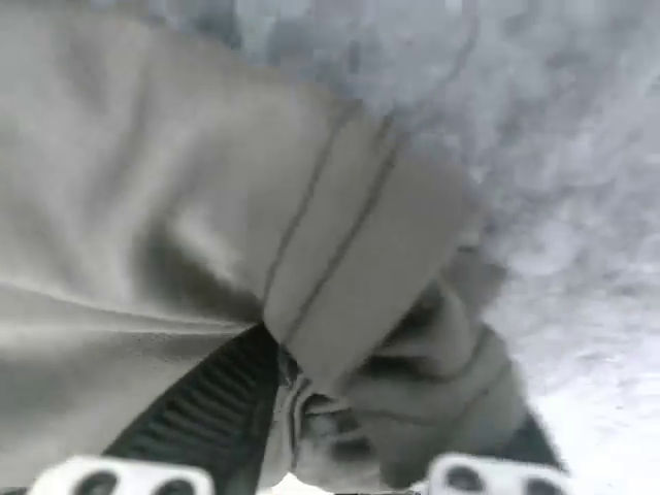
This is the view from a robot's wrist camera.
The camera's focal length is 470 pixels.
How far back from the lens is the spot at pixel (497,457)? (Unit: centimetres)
Somewhere near 8 centimetres.

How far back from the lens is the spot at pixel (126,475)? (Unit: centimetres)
Somewhere near 7 centimetres.

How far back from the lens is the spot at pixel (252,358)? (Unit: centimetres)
Somewhere near 11 centimetres.

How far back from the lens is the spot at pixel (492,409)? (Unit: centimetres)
Somewhere near 9 centimetres.

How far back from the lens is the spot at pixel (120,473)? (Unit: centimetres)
Somewhere near 7 centimetres.

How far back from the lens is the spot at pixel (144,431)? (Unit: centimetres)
Somewhere near 8 centimetres.

